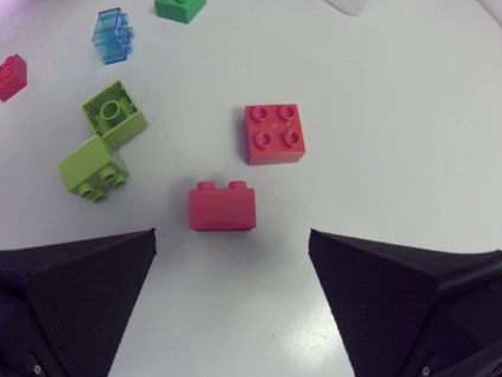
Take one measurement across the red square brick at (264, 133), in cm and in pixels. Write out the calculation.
Physical size ~ 3.4 cm
Opposite edges: (243, 135), (302, 132)
Apparent size = sqrt((302 - 243)**2 + (135 - 132)**2) = 59 px
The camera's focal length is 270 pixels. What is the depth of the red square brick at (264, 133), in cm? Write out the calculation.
Depth = focal length * physical size / apparent size = 270 * 3.4 / 59 = 15.6 cm
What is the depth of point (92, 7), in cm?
20.6
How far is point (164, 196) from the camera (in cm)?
15.8
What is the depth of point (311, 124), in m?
0.174
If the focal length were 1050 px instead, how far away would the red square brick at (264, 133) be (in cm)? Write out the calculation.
Depth = focal length * physical size / apparent size = 1050 * 3.4 / 59 = 60.5 cm
